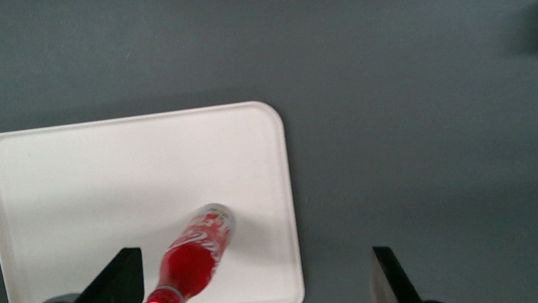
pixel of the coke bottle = <186, 267>
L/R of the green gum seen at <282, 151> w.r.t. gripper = Not in view
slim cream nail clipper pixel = Not in the image
